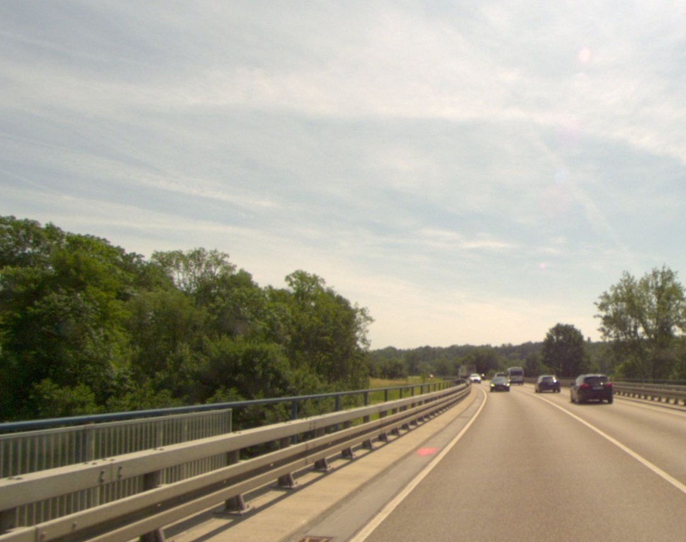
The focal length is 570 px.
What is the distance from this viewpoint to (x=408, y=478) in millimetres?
9026

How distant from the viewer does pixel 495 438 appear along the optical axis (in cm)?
1398

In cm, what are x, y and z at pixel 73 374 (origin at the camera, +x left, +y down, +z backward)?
(2109, 916, -5574)

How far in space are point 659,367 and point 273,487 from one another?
7563cm

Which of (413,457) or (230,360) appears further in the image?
(230,360)

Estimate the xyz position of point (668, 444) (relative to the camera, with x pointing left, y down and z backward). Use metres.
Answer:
(-6.92, 3.57, -10.45)

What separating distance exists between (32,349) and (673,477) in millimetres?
61789

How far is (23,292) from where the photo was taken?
190 feet

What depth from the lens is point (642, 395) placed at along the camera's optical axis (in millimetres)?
27519

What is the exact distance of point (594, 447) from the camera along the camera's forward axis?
10813 millimetres

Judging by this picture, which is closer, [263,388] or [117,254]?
[263,388]

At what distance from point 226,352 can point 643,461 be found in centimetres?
5154

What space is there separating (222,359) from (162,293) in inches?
1203

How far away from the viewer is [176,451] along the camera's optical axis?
277 inches

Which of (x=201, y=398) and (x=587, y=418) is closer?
(x=587, y=418)

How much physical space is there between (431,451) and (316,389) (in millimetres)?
50151

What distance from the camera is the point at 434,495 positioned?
7.58m

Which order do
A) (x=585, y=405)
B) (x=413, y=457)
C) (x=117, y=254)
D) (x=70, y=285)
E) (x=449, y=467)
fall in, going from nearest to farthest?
(x=449, y=467) → (x=413, y=457) → (x=585, y=405) → (x=70, y=285) → (x=117, y=254)

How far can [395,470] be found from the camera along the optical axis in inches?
382

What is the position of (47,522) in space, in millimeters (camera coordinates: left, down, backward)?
(1773, 1611, -4082)

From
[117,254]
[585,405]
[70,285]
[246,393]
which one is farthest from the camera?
[117,254]

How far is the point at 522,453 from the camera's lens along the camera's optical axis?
35.2ft

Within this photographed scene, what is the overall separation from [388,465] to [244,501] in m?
4.58
